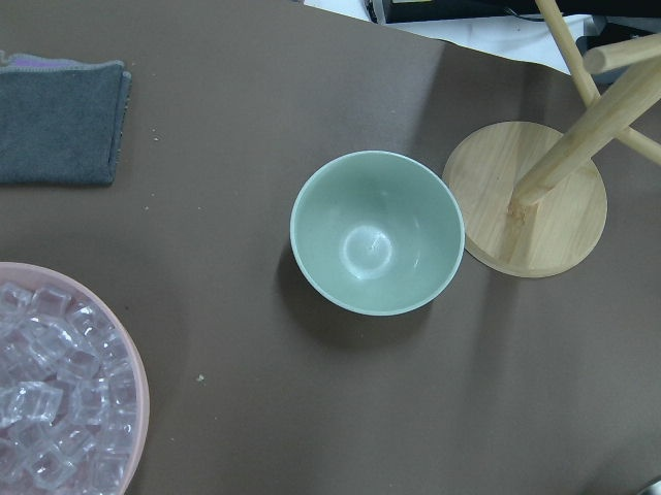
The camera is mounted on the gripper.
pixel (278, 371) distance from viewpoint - 387 millimetres
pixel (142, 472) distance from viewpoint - 363 millimetres
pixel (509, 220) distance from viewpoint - 422 millimetres
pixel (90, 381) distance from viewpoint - 323 millimetres
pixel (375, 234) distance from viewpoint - 415 millimetres
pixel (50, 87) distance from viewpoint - 445 millimetres
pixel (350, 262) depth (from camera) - 407 millimetres
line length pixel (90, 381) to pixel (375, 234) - 244 millimetres
